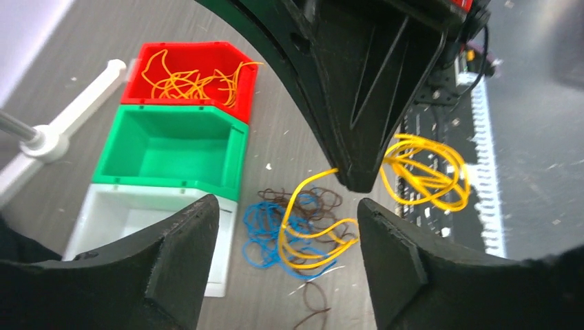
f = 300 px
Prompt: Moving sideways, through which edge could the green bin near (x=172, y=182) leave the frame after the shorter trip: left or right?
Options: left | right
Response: left

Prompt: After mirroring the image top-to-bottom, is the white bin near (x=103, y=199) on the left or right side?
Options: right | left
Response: left

